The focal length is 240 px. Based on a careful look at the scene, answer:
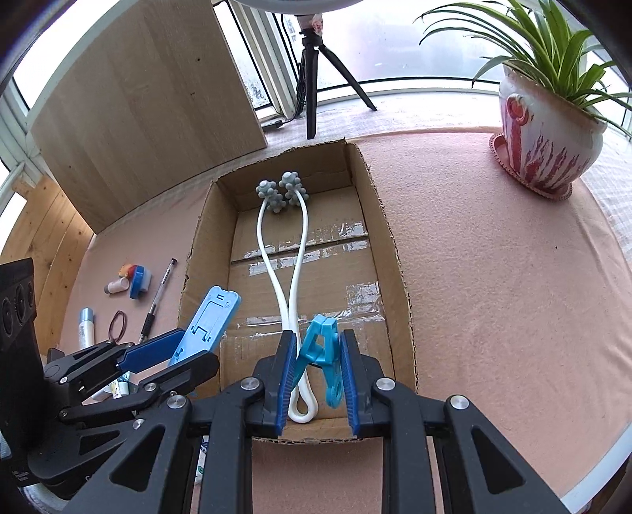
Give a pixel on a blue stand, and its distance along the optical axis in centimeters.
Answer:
(207, 318), 15.4 centimeters

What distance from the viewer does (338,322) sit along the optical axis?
0.671ft

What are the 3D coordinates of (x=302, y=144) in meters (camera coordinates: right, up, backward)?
(-0.024, 0.214, -0.361)

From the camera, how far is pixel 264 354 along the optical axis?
0.206 metres

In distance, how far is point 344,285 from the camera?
0.724ft

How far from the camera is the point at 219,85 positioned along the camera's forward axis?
11.14 inches

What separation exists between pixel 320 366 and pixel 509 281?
0.200 meters

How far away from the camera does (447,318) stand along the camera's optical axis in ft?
0.610

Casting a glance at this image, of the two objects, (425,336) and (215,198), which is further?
(215,198)

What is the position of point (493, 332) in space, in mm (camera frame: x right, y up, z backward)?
(154, -50, -167)

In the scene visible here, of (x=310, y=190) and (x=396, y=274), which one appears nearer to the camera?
(x=396, y=274)

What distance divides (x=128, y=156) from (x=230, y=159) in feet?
0.763

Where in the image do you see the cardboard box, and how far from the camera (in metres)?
[391,254], 0.162 metres

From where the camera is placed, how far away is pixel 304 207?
232mm

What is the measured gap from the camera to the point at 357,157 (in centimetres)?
22.3

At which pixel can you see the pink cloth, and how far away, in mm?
[494,277], 188 mm

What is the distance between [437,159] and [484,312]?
0.212 meters

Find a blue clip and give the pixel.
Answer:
(324,352)

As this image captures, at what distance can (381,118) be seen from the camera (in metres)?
0.358

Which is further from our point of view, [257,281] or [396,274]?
[257,281]

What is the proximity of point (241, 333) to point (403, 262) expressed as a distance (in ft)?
0.553
